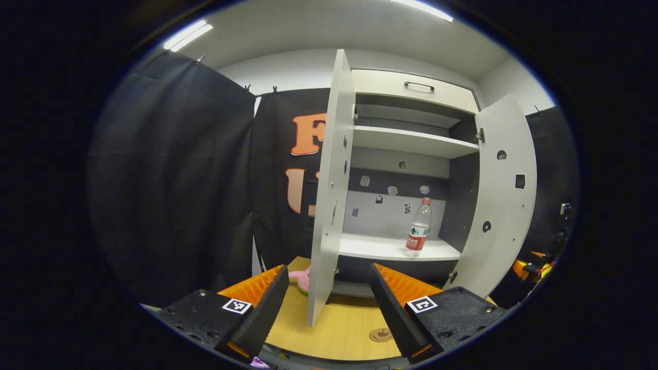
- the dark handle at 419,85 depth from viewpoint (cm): 43
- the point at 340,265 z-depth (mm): 625
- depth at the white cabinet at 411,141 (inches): 21
